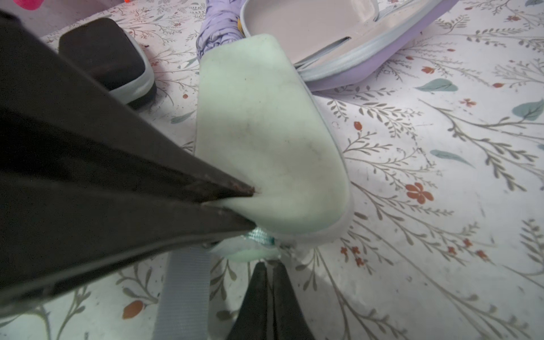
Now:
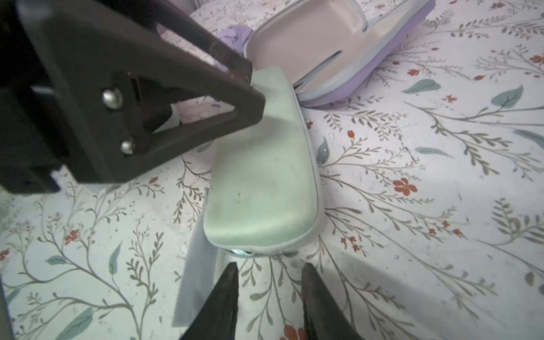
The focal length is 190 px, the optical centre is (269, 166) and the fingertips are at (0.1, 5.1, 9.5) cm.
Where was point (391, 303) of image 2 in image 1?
[401, 338]
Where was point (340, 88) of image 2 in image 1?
[352, 71]
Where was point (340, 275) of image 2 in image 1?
[338, 296]
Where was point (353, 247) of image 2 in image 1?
[356, 260]
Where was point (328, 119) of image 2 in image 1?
[333, 106]
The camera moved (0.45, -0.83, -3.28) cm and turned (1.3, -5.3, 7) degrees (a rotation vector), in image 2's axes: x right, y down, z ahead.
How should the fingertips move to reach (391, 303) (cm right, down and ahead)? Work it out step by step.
Match in image 1: (401, 338)
Lens distortion: small
With the camera's turn undone = (401, 338) rotated by (-1.3, 5.3, -7) degrees = (455, 340)
Shift in x = 455 − 391 = 64 px
Pixels from centre = 455 − 269 = 186 px
Depth = (focal length × move right − pixels from centre × move ahead) / shift = (190 × 0.45 − 186 × (-3.28)) / 64 = (85.5 − (-610.08)) / 64 = 695.58 / 64 = 10.9 cm
Right of the camera ≈ 7.0 cm
Down from the camera ≈ 7.3 cm
Offset = (right, down, depth) − fingertips = (7.0, 7.3, 10.9) − (0.1, 5.1, 9.5) = (6.9, 2.2, 1.4) cm
Between the fingers? no
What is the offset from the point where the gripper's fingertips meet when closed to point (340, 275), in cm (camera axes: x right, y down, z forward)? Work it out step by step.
Match in image 1: (338, 296)
Lens distortion: small
With the camera's turn undone = (338, 296) rotated by (-1.3, 5.3, -7) degrees = (377, 297)
Shift in x = 377 − 340 = 37 px
Pixels from centre = 377 − 269 = 108 px
Depth = (focal length × move right − pixels from centre × move ahead) / shift = (190 × 0.45 − 108 × (-3.28)) / 37 = (85.5 − (-354.24)) / 37 = 439.74 / 37 = 11.9 cm
Right of the camera ≈ 4.5 cm
Down from the camera ≈ 6.4 cm
Offset = (right, down, depth) − fingertips = (4.5, 6.4, 11.9) − (0.1, 5.1, 9.5) = (4.4, 1.3, 2.4) cm
Between the fingers? no
